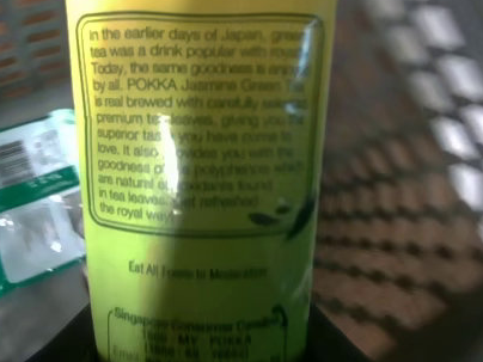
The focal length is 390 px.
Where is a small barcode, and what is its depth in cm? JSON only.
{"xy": [8, 158], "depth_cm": 34.5}
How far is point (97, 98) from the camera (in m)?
0.052
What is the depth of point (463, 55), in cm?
23.6
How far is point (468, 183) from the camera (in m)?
0.261
